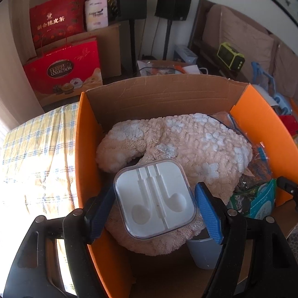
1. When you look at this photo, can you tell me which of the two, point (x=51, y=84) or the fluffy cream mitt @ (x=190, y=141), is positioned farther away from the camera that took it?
point (x=51, y=84)
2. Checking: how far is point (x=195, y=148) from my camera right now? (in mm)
166 millimetres
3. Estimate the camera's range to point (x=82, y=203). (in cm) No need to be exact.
9 centimetres
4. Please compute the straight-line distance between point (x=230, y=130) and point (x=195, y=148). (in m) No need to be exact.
0.06 metres
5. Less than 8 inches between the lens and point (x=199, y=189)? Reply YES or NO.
YES
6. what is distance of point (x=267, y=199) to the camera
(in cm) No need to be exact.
13 centimetres
